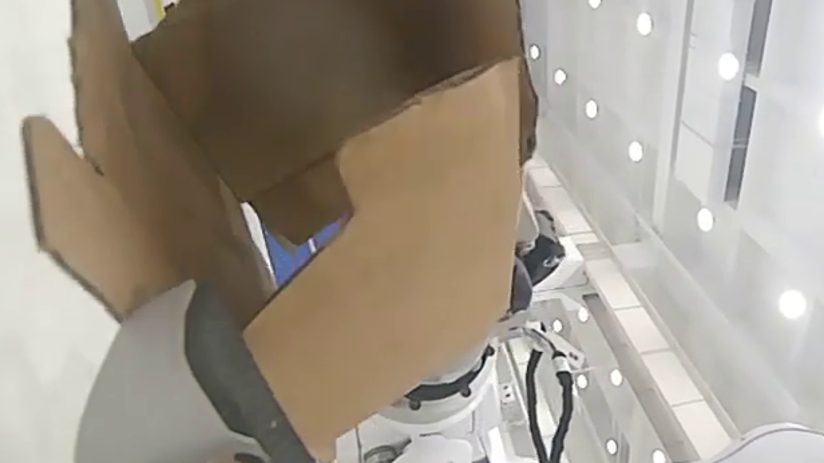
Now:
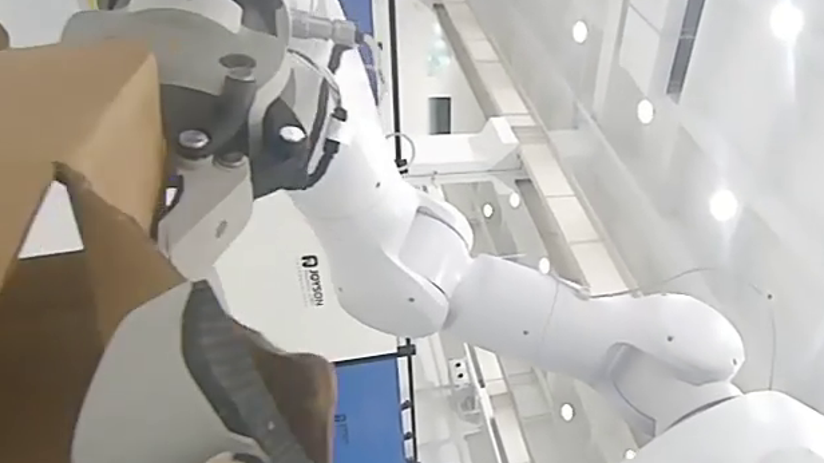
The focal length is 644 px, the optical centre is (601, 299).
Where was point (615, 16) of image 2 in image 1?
[668, 134]
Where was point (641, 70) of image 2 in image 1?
[697, 181]
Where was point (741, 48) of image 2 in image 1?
[795, 151]
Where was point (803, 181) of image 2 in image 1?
out of view
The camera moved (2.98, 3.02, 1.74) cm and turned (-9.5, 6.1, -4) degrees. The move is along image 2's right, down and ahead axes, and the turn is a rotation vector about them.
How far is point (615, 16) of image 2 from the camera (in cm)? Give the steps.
Match in image 1: (668, 134)
Lens distortion: small
With the camera's turn undone = (668, 134) rotated by (9.5, -6.1, 4) degrees = (617, 19)
Shift in y = 19 - 16 = 3 px, too small to triangulate
Depth: about 645.8 cm
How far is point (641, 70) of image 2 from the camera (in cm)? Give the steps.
Match in image 1: (697, 181)
Lens distortion: small
With the camera's turn undone = (697, 181) rotated by (9.5, -6.1, 4) degrees = (642, 73)
Shift in y = 73 - 70 = 3 px, too small to triangulate
Depth: about 644.9 cm
